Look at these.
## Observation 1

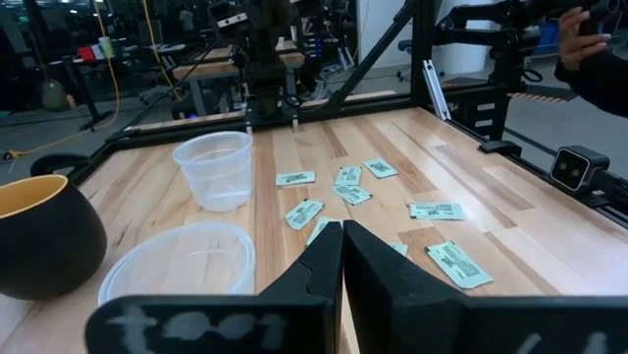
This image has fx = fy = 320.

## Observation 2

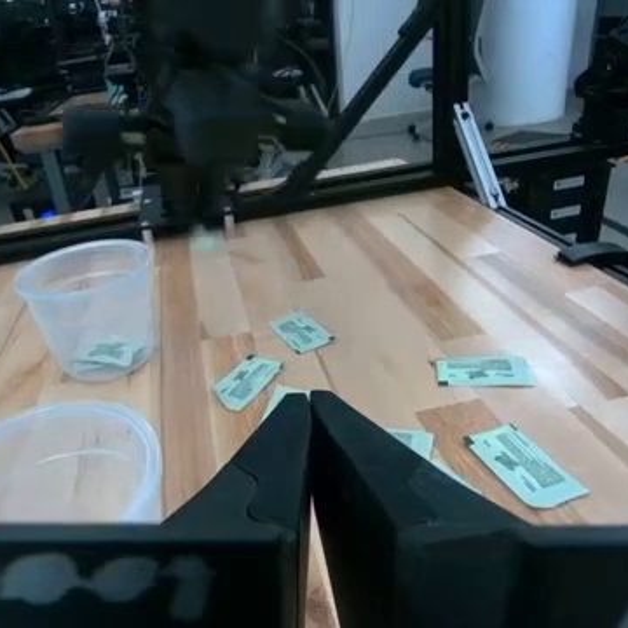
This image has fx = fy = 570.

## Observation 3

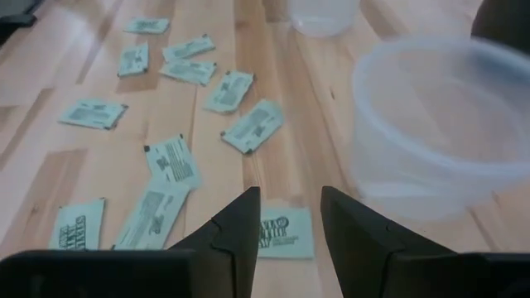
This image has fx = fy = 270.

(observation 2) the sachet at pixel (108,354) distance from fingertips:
35.4cm
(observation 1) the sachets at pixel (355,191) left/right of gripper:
right
